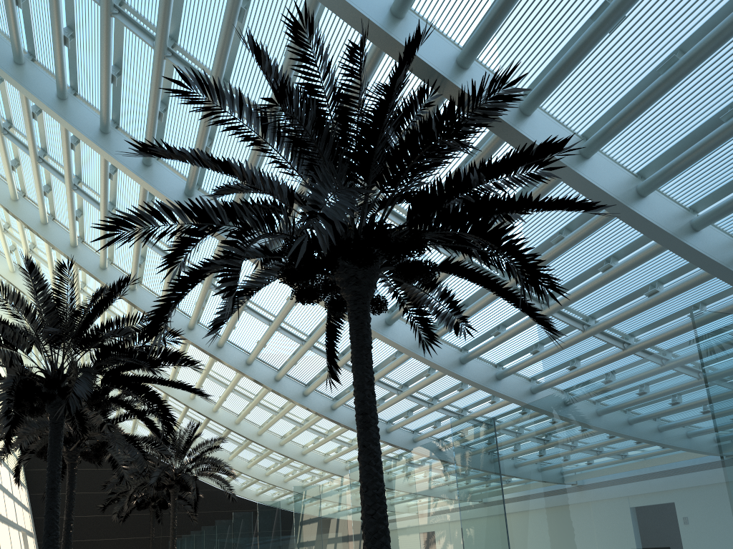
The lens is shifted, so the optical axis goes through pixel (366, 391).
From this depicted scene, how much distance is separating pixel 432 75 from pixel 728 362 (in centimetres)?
537

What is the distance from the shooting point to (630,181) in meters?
8.18

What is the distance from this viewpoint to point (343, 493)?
404 inches

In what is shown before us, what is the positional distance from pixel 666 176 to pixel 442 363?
6534mm

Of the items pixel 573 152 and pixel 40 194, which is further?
pixel 40 194

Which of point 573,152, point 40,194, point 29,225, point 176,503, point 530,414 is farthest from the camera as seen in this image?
point 176,503

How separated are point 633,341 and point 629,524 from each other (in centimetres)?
803

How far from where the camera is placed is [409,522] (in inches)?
316

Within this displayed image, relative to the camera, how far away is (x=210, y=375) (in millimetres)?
21022

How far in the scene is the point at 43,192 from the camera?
15.8 m

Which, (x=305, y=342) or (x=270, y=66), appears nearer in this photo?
(x=270, y=66)

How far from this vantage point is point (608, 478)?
490 centimetres

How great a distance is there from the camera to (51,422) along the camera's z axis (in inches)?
415

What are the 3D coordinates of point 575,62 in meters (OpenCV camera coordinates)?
(2.32, -3.65, 6.93)

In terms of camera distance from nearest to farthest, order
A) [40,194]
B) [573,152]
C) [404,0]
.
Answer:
1. [404,0]
2. [573,152]
3. [40,194]

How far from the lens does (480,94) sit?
5620 mm

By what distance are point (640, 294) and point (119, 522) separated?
2902cm

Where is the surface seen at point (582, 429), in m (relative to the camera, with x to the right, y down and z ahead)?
(1.80, 0.32, 5.19)

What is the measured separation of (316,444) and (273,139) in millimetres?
17422

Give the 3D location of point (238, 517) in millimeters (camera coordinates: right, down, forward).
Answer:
(-3356, 3314, 16300)

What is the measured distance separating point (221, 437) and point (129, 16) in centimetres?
1894

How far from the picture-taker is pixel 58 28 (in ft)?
33.9

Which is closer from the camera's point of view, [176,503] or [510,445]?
[510,445]
